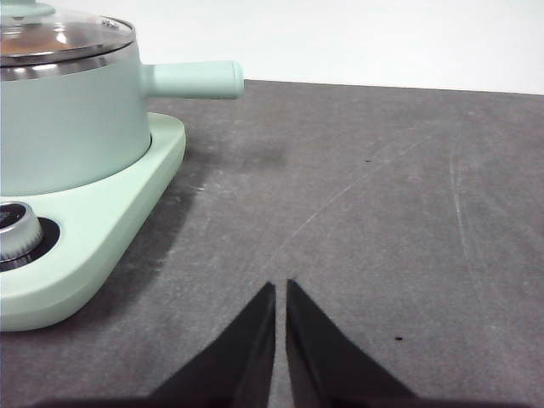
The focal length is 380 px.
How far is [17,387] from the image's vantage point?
0.211m

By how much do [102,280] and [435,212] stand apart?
0.951 ft

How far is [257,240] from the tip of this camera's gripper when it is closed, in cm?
20.0

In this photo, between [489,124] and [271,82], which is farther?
[271,82]

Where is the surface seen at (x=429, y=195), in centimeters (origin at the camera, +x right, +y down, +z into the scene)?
(15.3, -0.8, 39.1)

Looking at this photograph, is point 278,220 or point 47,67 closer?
point 47,67

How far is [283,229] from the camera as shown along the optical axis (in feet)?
1.103

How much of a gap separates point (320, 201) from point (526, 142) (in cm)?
32.4

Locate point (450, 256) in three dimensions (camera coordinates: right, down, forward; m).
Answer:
(0.141, 0.044, 0.315)

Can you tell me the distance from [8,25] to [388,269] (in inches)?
12.75

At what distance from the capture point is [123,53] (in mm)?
275

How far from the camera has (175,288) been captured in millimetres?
275

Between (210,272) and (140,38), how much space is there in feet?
1.811

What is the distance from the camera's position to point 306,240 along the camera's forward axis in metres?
0.326

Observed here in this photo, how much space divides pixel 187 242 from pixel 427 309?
19.0 centimetres

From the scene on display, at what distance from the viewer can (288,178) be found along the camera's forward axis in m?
0.410

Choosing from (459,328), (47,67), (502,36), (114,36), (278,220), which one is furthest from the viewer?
(502,36)

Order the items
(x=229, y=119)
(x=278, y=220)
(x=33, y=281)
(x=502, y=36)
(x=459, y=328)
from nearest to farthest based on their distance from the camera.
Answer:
(x=33, y=281) → (x=459, y=328) → (x=278, y=220) → (x=229, y=119) → (x=502, y=36)

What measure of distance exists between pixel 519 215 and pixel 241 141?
312mm

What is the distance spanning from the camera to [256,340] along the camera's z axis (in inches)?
3.35

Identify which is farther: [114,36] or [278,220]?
[278,220]

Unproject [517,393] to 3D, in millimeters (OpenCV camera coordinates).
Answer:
(136, 109, 219)

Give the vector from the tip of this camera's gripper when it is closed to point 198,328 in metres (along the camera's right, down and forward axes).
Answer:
(-0.053, 0.052, 0.125)

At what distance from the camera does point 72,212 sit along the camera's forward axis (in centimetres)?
25.4

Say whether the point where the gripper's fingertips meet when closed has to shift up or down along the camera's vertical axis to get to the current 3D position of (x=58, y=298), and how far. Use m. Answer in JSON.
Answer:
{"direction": "down", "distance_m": 0.023}

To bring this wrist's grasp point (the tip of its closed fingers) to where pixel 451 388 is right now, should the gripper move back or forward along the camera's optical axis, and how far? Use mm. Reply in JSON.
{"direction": "forward", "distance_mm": 97}

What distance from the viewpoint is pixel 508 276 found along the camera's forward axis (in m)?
0.297
